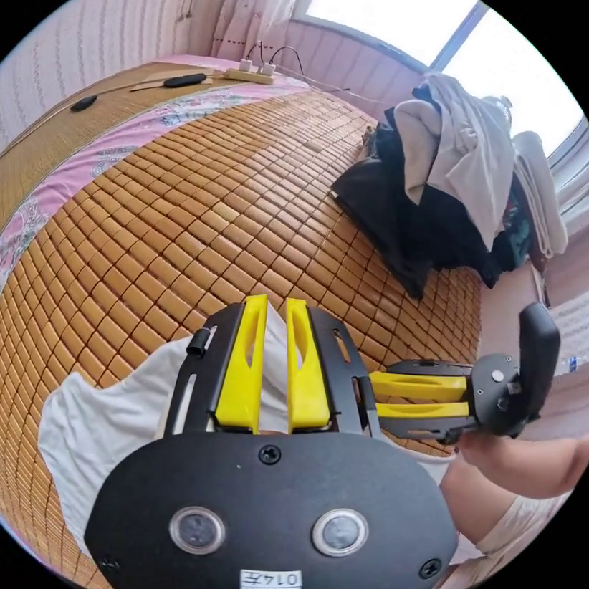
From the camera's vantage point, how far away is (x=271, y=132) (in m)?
0.386

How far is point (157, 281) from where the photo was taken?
0.213 meters

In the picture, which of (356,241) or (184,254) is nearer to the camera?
(184,254)

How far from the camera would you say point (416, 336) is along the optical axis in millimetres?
309

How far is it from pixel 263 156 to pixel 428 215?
32.1cm

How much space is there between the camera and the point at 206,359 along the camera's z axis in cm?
7.5

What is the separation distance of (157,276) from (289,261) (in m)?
0.176

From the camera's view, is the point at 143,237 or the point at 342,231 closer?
the point at 143,237

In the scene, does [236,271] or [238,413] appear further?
[236,271]

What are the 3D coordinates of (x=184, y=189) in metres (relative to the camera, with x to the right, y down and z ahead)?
(-0.172, -0.169, 0.267)

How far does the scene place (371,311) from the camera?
0.295 metres

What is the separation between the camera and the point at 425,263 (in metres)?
0.314

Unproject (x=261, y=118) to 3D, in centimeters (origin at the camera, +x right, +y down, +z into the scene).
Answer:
(-7.7, -45.7, 40.3)

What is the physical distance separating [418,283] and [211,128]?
1.758ft

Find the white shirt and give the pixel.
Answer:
(111, 423)

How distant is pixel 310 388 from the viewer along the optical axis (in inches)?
2.77

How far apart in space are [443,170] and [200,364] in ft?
1.144

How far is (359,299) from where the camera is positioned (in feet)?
0.967
